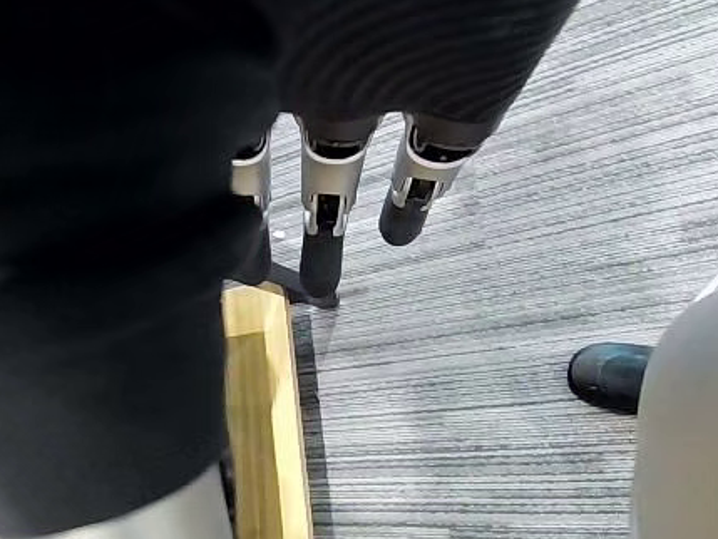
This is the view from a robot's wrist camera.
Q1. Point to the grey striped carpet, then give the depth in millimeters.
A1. x=569, y=218, 560 millimetres

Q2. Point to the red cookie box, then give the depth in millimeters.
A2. No red cookie box in this image

